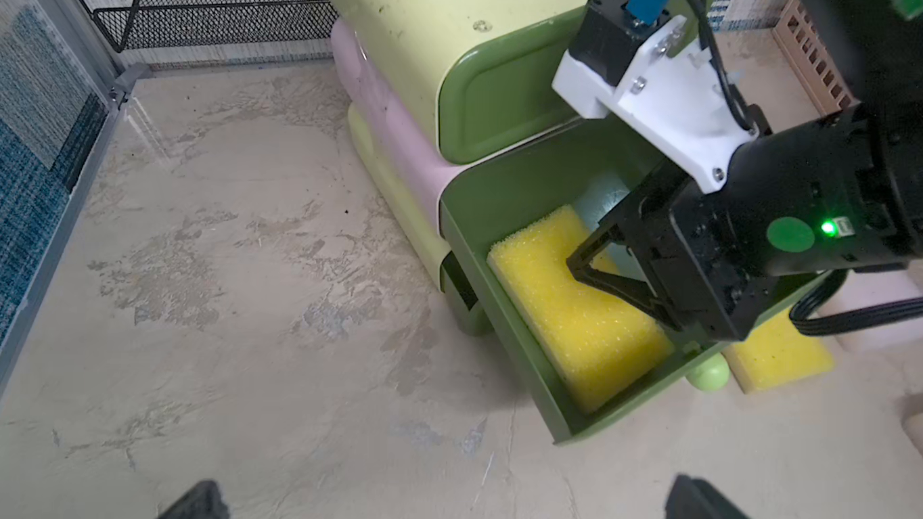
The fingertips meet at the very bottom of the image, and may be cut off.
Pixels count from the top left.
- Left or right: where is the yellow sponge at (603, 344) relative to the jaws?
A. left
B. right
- B.
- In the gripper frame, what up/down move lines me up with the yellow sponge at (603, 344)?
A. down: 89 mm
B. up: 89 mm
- A.
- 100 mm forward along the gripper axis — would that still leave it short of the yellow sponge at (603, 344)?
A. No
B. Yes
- B.
